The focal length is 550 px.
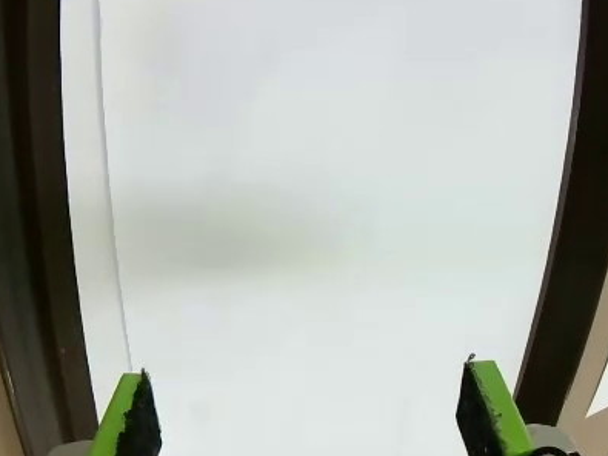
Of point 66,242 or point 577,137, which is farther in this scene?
point 577,137

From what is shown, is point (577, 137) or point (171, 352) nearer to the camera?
point (171, 352)

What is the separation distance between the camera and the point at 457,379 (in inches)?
11.45

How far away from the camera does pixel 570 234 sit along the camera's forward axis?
0.278 meters

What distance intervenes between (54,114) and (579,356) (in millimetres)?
293

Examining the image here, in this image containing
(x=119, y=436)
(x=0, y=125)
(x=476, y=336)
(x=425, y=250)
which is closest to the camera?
(x=119, y=436)

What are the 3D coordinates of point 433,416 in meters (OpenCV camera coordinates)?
(0.073, 0.106, 0.295)

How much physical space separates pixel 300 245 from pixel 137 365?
0.266 ft

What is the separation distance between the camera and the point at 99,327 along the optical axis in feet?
0.647

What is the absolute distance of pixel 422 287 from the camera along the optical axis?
0.254 m

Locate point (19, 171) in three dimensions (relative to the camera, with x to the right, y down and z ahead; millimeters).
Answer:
(-94, -18, 166)

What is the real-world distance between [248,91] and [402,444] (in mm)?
212

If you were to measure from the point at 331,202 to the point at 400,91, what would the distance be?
0.052 m

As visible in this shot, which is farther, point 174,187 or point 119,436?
point 174,187

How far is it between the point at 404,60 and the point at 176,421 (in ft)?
0.582

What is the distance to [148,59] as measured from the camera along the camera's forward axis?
171 mm

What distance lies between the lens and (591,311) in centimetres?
27.8

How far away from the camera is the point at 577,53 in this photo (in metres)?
0.244

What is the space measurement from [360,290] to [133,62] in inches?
5.28

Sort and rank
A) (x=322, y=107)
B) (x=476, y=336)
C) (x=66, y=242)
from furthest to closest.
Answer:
(x=476, y=336)
(x=322, y=107)
(x=66, y=242)

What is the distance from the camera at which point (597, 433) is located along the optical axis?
1.347 ft

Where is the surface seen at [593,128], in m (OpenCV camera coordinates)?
(0.148, -0.050, 0.255)

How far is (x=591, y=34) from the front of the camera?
0.241m
